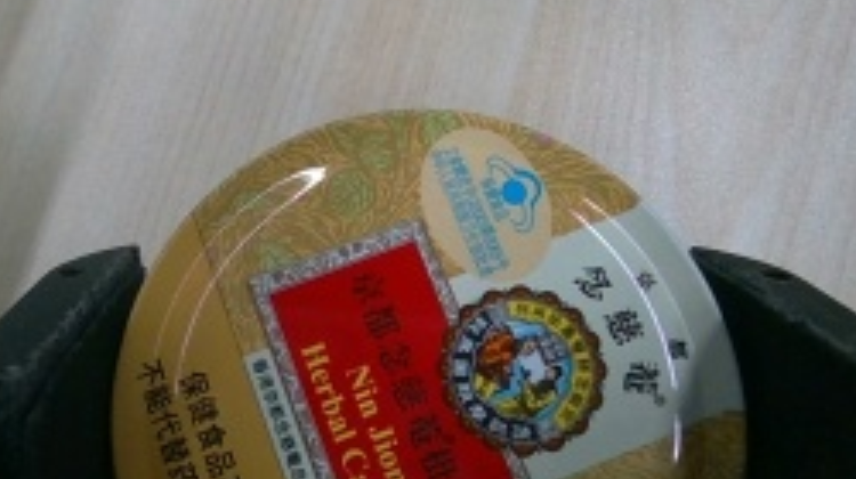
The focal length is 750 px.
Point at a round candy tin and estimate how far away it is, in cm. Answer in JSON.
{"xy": [429, 408], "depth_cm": 7.3}
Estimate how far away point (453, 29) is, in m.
0.134
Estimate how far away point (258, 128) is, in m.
0.129
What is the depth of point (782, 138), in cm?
13.0
